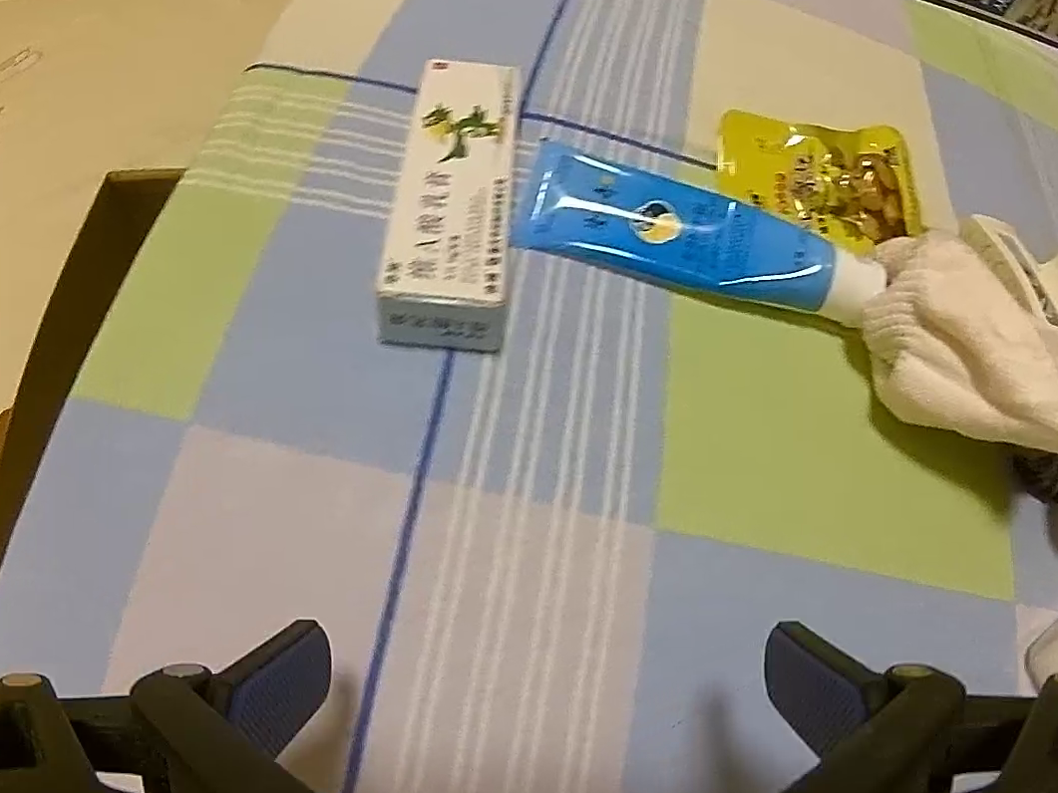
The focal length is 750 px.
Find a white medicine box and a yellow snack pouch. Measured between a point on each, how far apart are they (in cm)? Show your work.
White medicine box: pixel (448, 217), depth ≈ 22.9 cm
Yellow snack pouch: pixel (825, 163), depth ≈ 29.6 cm
Difference in the image plane ≈ 16.2 cm
Depth difference = 29.6 - 22.9 = 6.7 cm
Total distance = sqrt(difference in the image plane^2 + depth difference^2) = sqrt(16.2^2 + 6.7^2) = 17.5 cm
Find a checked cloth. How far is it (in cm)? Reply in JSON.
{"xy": [548, 515], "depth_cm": 22.2}
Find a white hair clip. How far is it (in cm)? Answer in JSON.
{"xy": [1026, 265], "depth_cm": 28.9}
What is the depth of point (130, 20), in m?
0.651
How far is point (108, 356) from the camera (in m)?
0.215
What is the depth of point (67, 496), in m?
0.195
